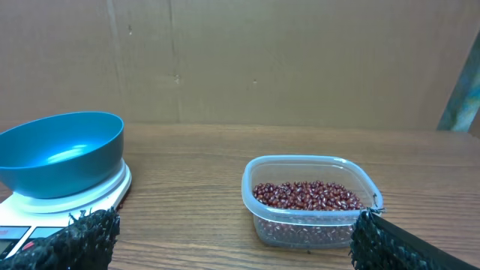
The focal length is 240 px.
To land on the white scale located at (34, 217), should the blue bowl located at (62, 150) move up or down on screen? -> Down.
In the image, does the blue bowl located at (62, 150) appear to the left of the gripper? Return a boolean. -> True
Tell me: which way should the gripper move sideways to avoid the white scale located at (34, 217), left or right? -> Right.
